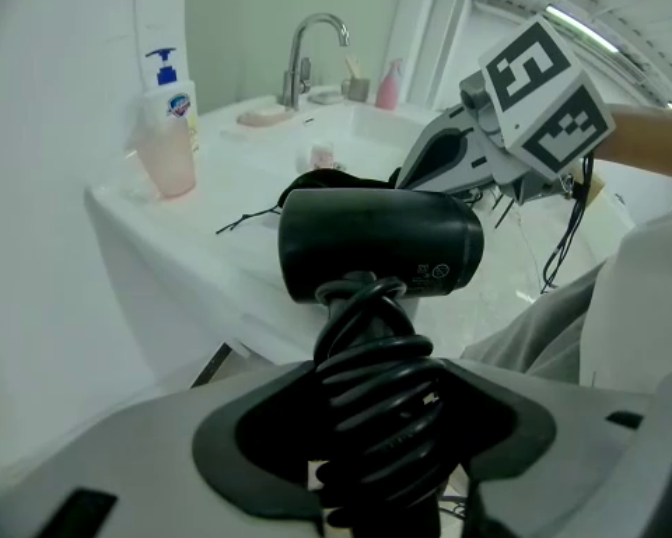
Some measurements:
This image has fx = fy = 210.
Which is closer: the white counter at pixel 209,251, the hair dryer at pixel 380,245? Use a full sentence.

Of the white counter at pixel 209,251 and the hair dryer at pixel 380,245, the camera is closer to the hair dryer.

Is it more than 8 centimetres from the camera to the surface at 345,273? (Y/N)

Y.

